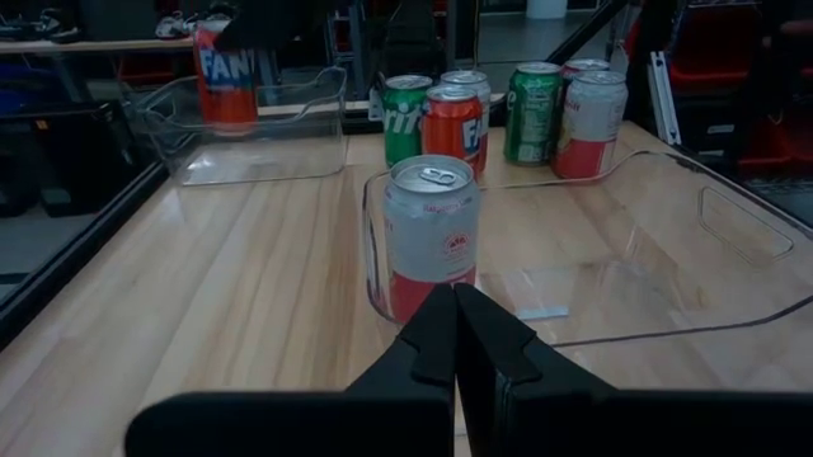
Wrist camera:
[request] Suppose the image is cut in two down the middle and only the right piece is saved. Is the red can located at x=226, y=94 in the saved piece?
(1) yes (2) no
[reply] 2
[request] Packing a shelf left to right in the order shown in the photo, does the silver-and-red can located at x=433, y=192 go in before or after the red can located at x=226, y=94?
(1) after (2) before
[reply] 1
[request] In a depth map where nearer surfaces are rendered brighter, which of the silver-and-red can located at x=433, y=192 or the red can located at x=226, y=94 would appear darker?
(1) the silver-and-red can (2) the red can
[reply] 2
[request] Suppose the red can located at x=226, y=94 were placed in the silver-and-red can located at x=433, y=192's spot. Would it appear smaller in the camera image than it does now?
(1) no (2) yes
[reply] 1
